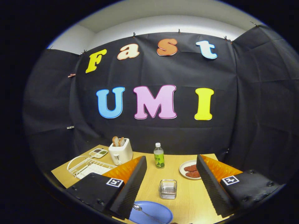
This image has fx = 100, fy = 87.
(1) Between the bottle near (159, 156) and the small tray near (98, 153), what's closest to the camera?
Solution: bottle
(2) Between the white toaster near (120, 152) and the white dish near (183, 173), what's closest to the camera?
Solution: white dish
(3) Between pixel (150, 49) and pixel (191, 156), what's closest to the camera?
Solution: pixel (191, 156)
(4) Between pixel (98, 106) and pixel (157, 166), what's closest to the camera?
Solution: pixel (157, 166)
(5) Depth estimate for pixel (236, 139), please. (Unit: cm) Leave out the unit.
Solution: 65.5
